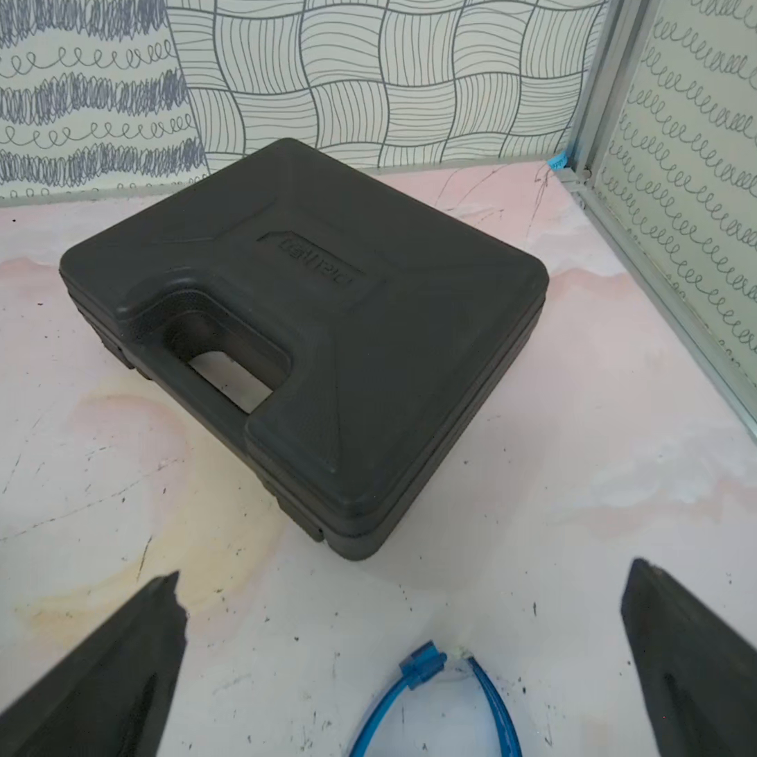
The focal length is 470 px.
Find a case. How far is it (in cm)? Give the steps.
Pixel: (293, 267)
Endpoints: (205, 425), (377, 181)
Span in the image = √((377 - 205)² + (425 - 181)²) = 299 px
Real span ≈ 18.2 cm
Depth = focal length × real span / span in the image = 470 × 18.2 / 299 = 28.6 cm
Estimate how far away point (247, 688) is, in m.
0.194
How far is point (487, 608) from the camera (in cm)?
21.6
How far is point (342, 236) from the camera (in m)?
0.282
